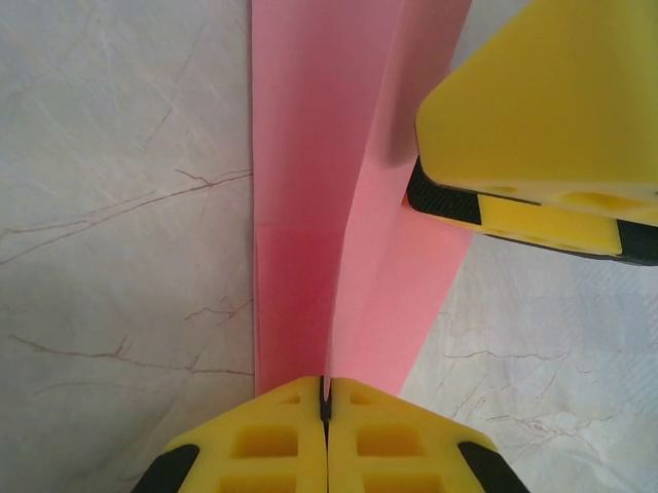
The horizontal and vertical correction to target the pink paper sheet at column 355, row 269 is 9 millimetres to the right and 14 millimetres up.
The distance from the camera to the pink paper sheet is 120 millimetres.
